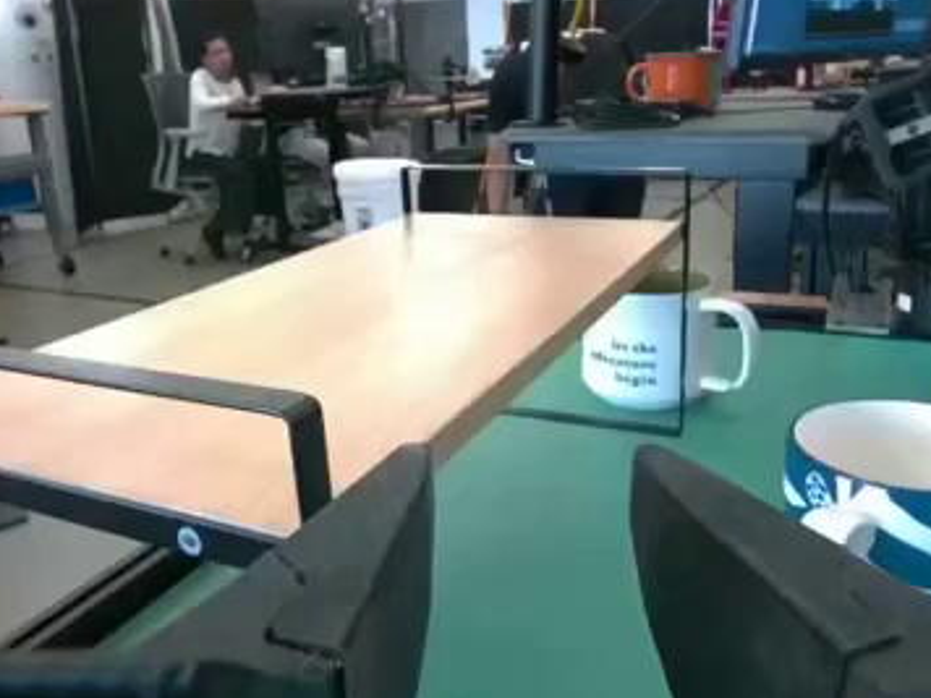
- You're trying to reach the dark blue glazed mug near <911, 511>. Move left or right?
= right
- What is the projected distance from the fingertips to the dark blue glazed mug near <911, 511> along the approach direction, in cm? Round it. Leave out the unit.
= 14
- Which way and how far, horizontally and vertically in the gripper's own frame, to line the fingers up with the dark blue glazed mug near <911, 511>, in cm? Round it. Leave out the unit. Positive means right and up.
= 14, -9
